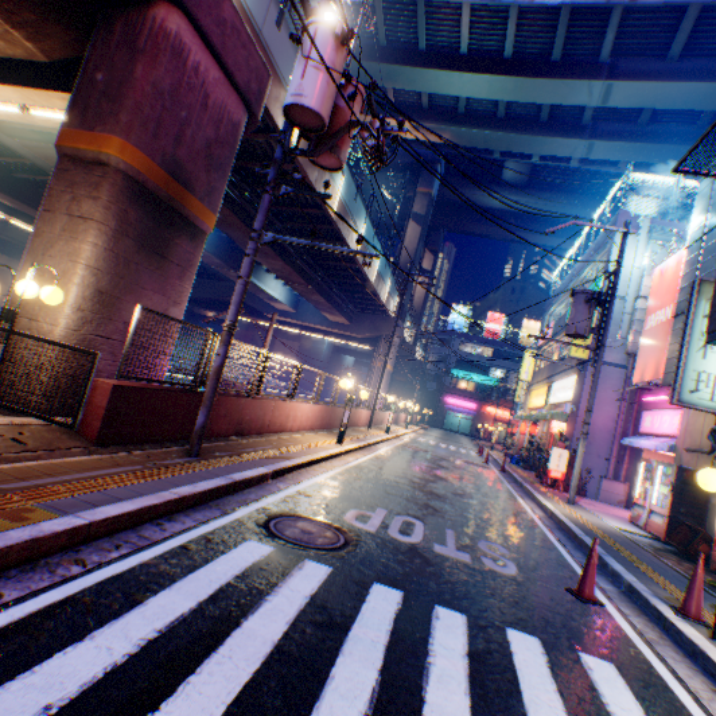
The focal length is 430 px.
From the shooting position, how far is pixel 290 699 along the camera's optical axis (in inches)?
109

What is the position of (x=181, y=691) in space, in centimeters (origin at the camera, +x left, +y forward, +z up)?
(105, 264, -200)

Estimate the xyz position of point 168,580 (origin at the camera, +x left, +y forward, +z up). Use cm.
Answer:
(164, 386, -195)

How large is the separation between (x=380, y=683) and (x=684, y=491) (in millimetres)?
11589

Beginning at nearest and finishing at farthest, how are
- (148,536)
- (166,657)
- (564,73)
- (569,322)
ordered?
(166,657) → (148,536) → (569,322) → (564,73)

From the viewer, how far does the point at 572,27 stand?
23754 mm

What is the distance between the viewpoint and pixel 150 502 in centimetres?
502

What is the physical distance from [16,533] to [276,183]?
6620 mm

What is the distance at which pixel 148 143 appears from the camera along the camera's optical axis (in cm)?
826

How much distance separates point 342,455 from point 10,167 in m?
26.8

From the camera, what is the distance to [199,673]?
282 cm

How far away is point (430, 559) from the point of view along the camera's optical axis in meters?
5.99

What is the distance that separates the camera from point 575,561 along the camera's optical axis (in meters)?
7.70

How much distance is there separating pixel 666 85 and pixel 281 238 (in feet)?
91.7

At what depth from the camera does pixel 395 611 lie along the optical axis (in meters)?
4.24

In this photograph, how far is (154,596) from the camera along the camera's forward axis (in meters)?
3.56

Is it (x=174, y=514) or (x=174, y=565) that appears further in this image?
(x=174, y=514)

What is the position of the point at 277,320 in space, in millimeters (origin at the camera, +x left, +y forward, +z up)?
(7703, 42591, 3610)

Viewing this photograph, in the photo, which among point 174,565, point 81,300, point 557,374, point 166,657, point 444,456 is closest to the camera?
point 166,657

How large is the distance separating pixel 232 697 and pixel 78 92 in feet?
32.2

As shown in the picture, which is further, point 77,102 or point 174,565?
point 77,102

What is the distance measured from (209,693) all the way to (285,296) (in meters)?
36.3

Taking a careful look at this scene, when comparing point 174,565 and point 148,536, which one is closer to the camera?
point 174,565
